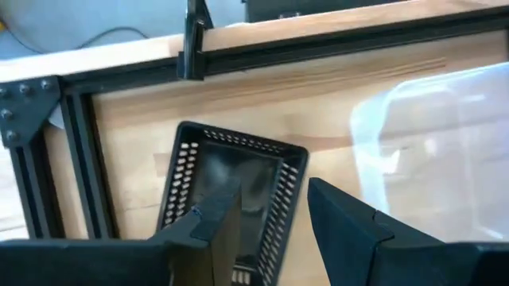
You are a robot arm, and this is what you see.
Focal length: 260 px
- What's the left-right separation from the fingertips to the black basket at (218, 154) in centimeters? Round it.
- Roughly 5 cm to the left for the black basket at (218, 154).
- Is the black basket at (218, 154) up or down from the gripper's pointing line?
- In the gripper's frame, the vertical direction toward the black basket at (218, 154) is down.
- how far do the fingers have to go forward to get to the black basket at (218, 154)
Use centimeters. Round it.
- Estimated 15 cm.
